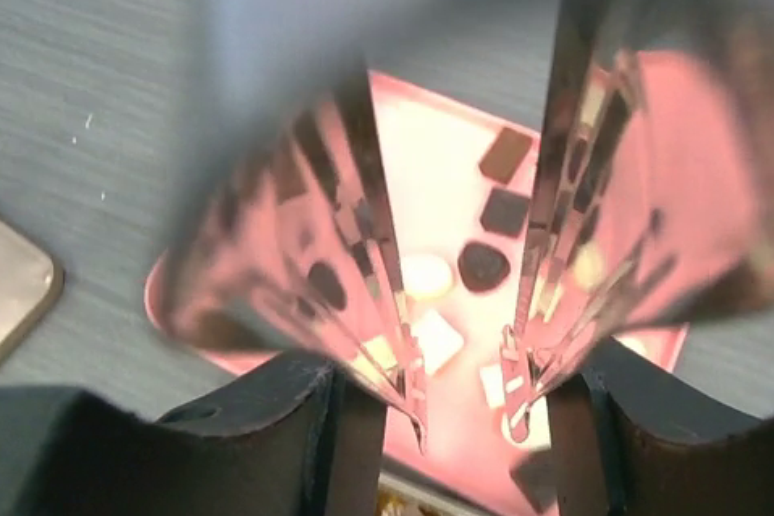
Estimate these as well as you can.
What is the fingertip distance to the tray seen at column 471, row 458 in inches? Digits only. 8.7
Please estimate how far the brown rectangular chocolate seen at column 500, row 165 lies ahead of the gripper tips along its pointing axis. Use inches. Digits only. 8.5
Align with the brown rectangular chocolate seen at column 500, row 165: left or right? right
